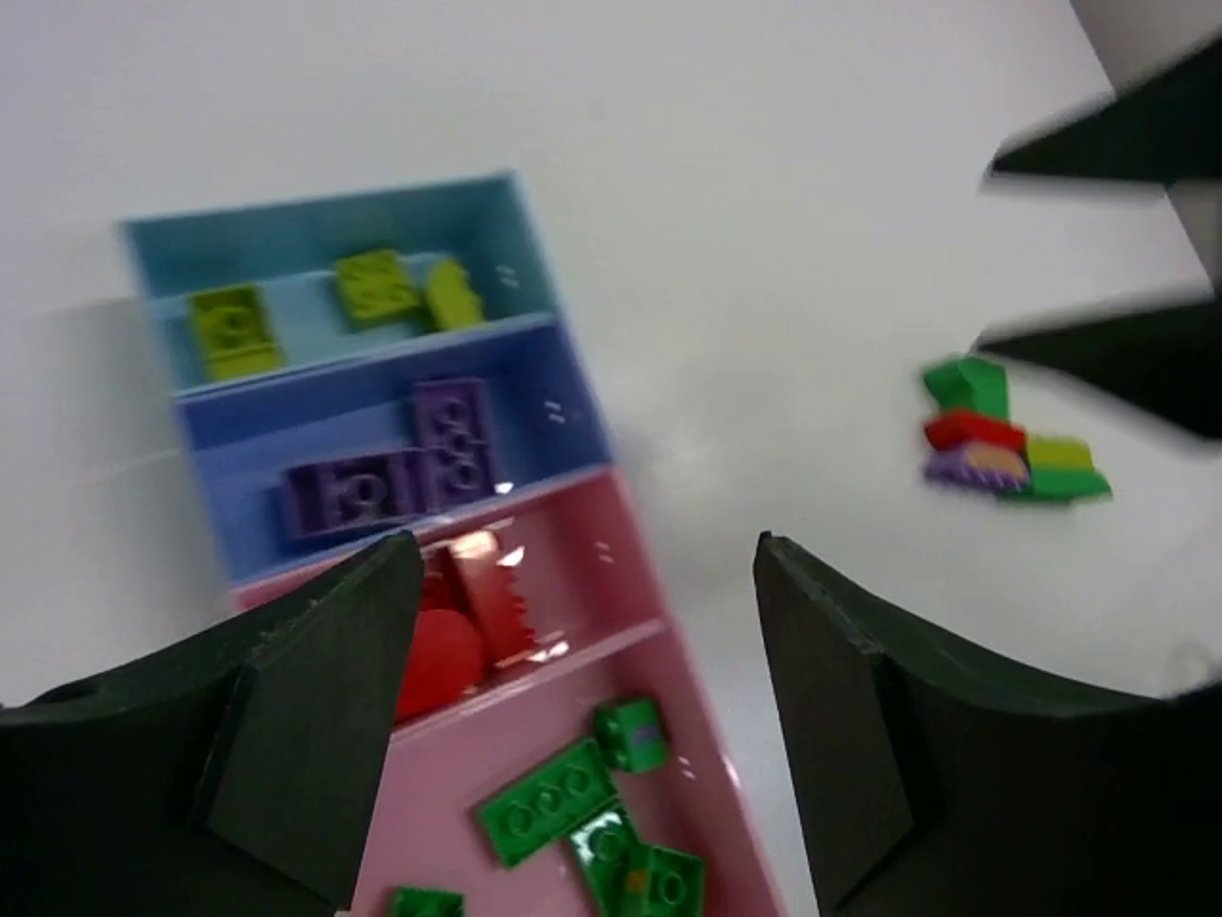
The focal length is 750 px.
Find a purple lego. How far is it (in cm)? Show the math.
Position in the image: (451, 409)
Endpoints: (422, 447), (489, 438)
Apparent size = √((489 - 422)² + (447 - 438)²) = 68 px
True size ≈ 3.3 cm
Depth = focal length · true size / apparent size = 750 · 3.3 / 68 = 36.4 cm
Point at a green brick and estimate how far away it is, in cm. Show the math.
Position in the image: (566, 791)
Endpoints: (490, 840), (605, 768)
Apparent size = √((605 - 490)² + (840 - 768)²) = 136 px
True size ≈ 6.3 cm
Depth = focal length · true size / apparent size = 750 · 6.3 / 136 = 34.7 cm
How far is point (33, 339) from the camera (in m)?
0.327
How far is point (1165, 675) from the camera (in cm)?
55.6
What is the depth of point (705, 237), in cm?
48.3
